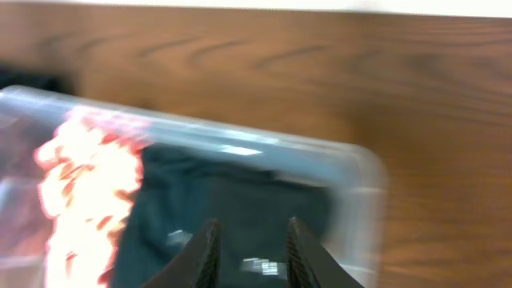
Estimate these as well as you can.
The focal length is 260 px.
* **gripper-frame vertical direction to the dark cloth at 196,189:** Down.
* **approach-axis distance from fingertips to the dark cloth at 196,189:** 0.175 metres.
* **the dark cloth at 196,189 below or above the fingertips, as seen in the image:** Above.
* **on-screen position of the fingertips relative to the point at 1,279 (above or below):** Above.
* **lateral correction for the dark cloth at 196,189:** Left by 0.066 metres.
